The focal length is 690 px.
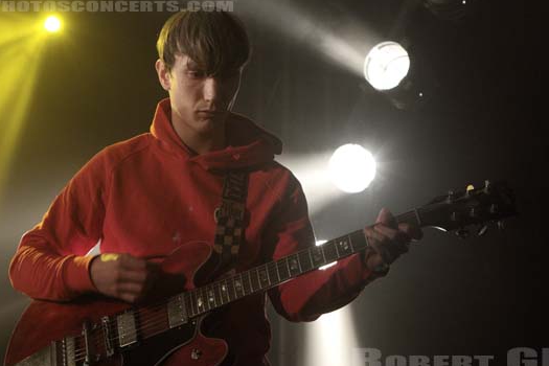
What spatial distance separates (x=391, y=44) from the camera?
286 centimetres

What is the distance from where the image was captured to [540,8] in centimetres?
294

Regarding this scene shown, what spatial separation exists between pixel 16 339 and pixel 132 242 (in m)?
0.45

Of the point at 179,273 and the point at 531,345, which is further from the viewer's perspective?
the point at 531,345

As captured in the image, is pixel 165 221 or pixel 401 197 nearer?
pixel 165 221

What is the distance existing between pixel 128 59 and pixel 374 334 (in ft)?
5.03

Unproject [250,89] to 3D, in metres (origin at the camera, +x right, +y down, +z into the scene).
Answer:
(-0.10, -0.39, 2.88)

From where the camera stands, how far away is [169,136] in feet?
7.70

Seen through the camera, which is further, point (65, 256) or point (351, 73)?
point (351, 73)

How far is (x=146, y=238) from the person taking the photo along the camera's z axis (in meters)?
2.22

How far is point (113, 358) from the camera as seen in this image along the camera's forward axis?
6.54 feet

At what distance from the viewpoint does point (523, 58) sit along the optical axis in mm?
2909

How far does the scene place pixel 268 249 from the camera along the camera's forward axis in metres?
2.24

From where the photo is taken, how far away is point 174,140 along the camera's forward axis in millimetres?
2338

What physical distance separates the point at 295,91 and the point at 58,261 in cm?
127

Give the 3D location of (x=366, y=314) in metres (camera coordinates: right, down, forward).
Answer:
(0.38, 0.54, 2.80)

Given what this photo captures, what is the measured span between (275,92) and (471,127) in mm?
836

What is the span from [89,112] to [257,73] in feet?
2.36

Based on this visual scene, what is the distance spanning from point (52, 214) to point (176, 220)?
0.45 meters

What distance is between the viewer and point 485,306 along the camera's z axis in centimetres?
277

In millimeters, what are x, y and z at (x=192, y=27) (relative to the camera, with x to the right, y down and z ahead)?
(-275, -524, 2319)
